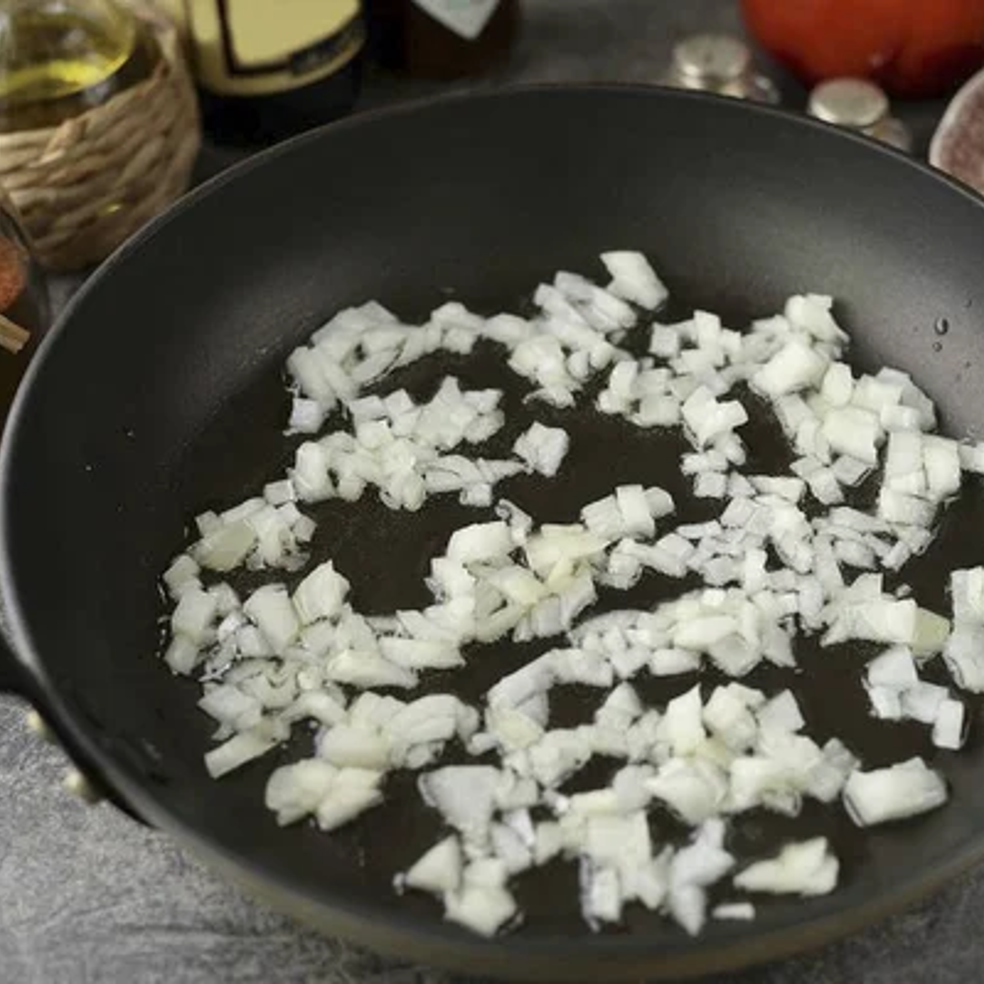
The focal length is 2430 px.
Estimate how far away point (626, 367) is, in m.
0.631
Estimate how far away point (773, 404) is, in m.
0.626
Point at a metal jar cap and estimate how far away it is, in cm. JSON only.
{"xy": [719, 67], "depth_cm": 72.2}
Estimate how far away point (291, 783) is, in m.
0.536
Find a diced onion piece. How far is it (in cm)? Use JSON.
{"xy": [894, 793], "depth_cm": 52.8}
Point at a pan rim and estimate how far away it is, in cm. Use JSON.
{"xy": [584, 950], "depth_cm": 47.7}
